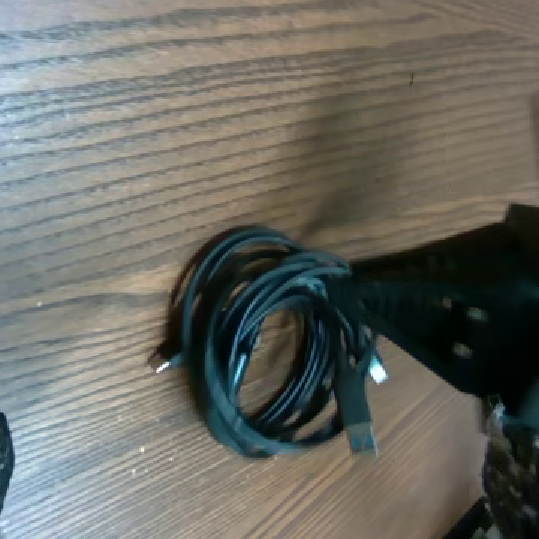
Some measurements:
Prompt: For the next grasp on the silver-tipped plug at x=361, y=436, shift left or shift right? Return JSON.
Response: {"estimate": "right"}

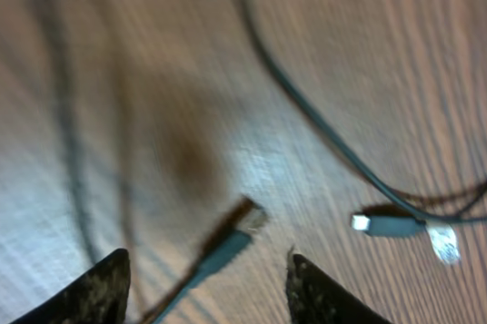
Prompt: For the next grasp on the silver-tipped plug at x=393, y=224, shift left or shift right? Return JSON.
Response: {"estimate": "right"}

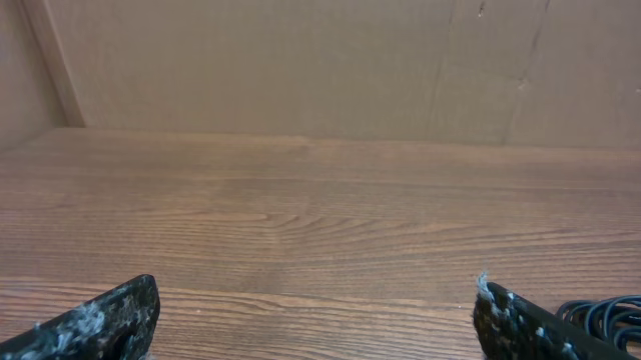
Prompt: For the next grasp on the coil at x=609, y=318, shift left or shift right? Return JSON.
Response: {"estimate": "right"}

